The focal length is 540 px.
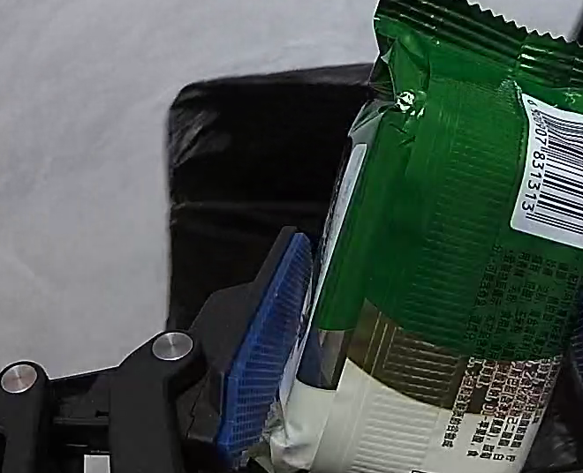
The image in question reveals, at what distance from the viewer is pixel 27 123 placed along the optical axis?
0.72 metres

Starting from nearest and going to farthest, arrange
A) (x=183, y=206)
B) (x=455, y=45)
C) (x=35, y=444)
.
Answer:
(x=35, y=444) → (x=455, y=45) → (x=183, y=206)

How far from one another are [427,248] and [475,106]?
0.02 metres

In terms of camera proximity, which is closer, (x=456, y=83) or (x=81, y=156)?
(x=456, y=83)

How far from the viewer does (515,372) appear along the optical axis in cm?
8.4

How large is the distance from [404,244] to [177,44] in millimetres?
705

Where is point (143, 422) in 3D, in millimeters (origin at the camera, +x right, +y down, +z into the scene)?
(-21, 26, 71)

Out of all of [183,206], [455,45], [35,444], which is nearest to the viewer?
[35,444]

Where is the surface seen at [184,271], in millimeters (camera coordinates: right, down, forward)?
(-84, 29, 425)

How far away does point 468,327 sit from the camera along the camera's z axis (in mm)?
83

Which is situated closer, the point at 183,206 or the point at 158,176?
the point at 183,206

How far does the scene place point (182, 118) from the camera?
17.18 inches

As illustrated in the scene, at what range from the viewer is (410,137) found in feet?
0.27

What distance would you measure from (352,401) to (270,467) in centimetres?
2.2

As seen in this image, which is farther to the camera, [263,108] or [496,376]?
[263,108]

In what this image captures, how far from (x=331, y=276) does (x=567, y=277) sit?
39 millimetres

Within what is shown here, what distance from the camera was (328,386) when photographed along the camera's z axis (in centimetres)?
8.8

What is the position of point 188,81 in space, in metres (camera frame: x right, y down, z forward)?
(-0.141, -0.195, 0.695)

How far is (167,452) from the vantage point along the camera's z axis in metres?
0.07

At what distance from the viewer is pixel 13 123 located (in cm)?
72.3

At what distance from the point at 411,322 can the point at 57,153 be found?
70.8 centimetres

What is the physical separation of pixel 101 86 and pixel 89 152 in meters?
0.10

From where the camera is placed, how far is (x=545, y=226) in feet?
0.26
